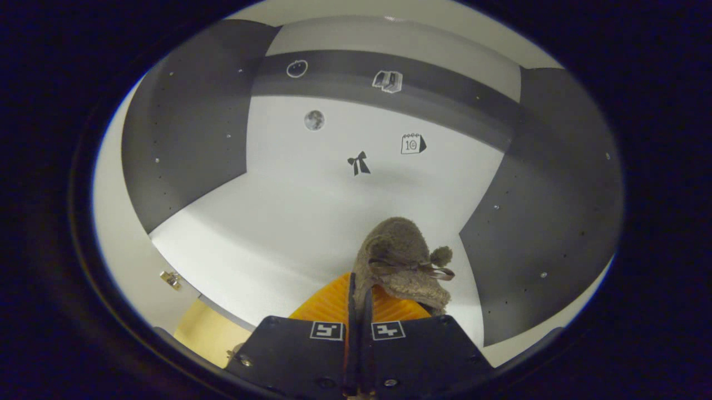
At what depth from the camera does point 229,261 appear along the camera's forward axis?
0.161 m

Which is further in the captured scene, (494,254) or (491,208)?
(491,208)

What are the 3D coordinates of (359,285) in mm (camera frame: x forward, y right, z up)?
(113, 1, -64)

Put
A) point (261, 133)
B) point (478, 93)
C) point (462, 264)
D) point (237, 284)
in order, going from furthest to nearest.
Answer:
point (261, 133) > point (462, 264) > point (478, 93) > point (237, 284)

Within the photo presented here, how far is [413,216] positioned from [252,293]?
292 mm

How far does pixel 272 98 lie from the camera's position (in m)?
0.242

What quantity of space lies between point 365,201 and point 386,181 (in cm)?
5.9

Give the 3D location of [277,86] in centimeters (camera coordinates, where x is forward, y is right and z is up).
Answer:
(22.8, -14.6, 24.2)

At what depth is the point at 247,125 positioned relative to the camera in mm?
281

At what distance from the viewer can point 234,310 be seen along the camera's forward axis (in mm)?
113

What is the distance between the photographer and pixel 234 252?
0.176 meters

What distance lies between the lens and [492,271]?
17.4cm

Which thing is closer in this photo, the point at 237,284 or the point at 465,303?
the point at 237,284

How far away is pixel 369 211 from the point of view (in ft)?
1.064

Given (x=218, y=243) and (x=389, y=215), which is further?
(x=389, y=215)

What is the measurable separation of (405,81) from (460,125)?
0.111m

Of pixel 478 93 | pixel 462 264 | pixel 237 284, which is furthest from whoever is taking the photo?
pixel 462 264

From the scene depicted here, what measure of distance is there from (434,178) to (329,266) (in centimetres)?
22.1

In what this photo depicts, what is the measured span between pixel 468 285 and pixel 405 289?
0.180m

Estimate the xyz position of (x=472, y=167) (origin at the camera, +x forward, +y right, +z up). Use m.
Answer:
(0.242, 0.189, 0.069)

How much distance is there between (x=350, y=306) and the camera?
90 millimetres

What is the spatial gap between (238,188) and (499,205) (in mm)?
459

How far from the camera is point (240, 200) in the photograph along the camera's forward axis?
0.263m
